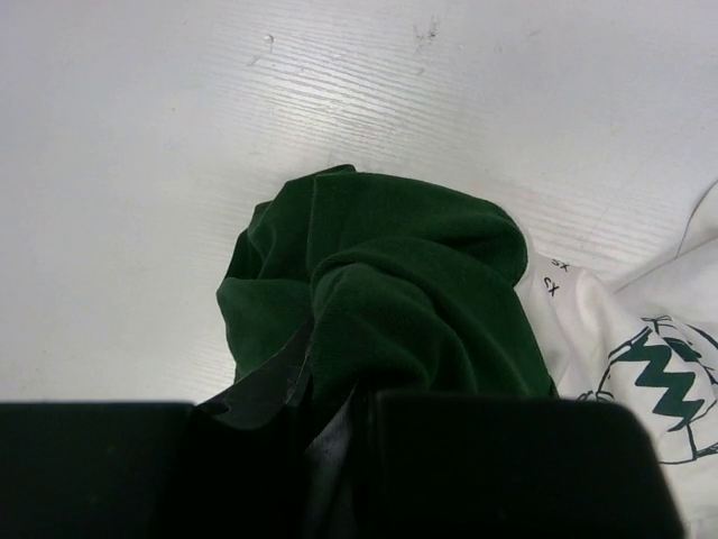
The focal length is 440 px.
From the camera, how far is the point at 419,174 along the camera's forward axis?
0.268 metres

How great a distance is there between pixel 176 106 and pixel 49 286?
0.144 meters

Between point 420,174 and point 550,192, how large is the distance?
0.265 feet

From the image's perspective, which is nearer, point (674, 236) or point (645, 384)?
point (645, 384)

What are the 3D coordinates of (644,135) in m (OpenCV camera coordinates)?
(0.175, -0.086, 0.262)

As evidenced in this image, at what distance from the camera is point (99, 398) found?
0.963 feet

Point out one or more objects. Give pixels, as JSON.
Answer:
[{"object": "bunched green sleeve", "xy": [393, 258]}]

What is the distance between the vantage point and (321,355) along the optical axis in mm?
94

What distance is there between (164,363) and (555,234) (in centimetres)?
26.5

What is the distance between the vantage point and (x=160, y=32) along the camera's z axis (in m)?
0.259

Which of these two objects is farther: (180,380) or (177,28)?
(180,380)

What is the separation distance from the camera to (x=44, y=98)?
266 mm

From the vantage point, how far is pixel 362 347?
95 millimetres

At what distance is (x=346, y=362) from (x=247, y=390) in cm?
2.1

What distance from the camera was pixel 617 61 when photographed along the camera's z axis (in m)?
0.257

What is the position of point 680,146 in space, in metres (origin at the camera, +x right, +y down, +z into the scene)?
(0.198, -0.079, 0.263)

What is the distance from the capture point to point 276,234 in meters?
0.214

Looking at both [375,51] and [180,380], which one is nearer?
[375,51]
